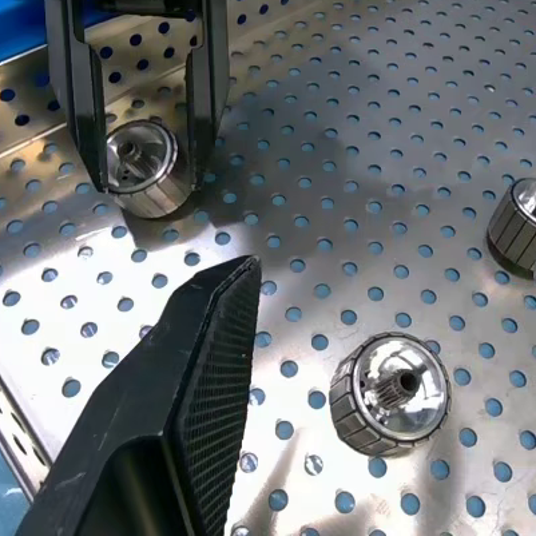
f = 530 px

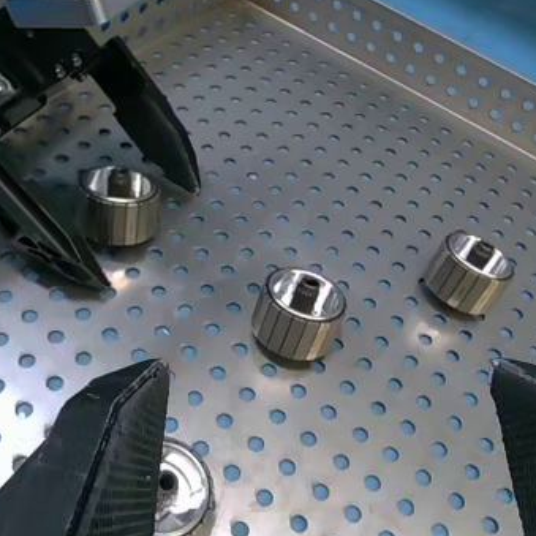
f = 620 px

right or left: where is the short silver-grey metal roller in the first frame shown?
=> Right
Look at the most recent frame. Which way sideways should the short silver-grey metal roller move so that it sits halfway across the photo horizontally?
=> Right
